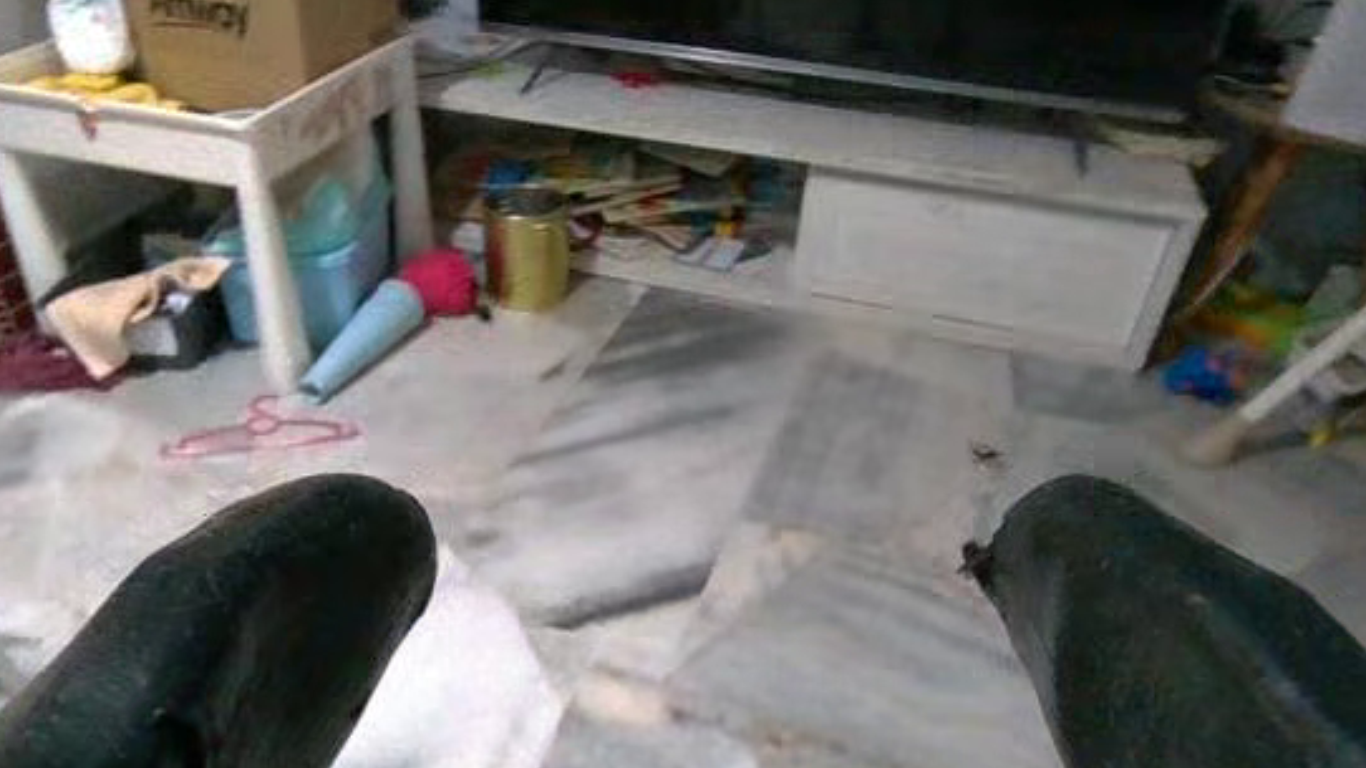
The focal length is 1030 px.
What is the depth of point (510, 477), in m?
1.279
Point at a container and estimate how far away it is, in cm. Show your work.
Location: (528, 237)
Edges: (487, 250), (568, 250)
Apparent span = 568 - 487 = 81 px
Physical span: about 12.3 cm
Depth = focal length * physical span / apparent span = 1030 * 12.3 / 81 = 156.4 cm
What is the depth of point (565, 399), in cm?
141.5
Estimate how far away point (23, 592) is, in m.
1.104
